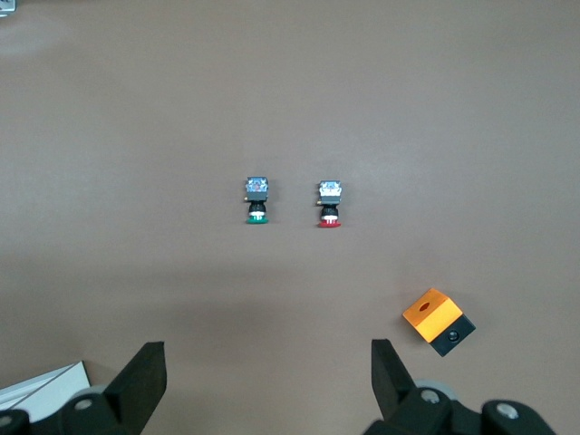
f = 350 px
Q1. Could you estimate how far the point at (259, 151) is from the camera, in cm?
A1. 62.2

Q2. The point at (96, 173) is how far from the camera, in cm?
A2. 63.2

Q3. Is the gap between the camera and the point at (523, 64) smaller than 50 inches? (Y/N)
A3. Y

